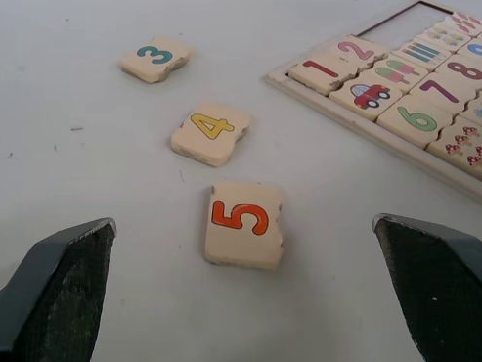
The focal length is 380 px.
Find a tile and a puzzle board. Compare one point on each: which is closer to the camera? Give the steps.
Tile: pixel (243, 236), depth ≈ 13.7 cm
Puzzle board: pixel (432, 92), depth ≈ 21.5 cm
Depths: 13.7 < 21.5
Closer to the camera: tile
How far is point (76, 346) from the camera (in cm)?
7.3
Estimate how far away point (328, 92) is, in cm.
21.0
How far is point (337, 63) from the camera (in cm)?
23.0
